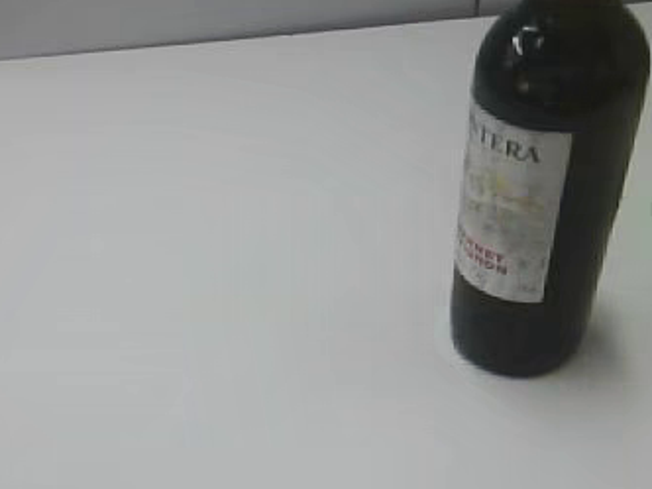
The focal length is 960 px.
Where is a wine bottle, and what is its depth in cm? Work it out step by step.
Pixel: (564, 57)
Endpoints: (468, 140), (624, 172)
Size in the image = sqrt((624 - 468)^2 + (172 - 140)^2) = 159 px
Actual size ≈ 6.1 cm
Depth = focal length * actual size / size in the image = 960 * 6.1 / 159 = 36.8 cm
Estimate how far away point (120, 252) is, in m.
0.553
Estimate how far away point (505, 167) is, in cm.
38.0
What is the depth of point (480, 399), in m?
0.453
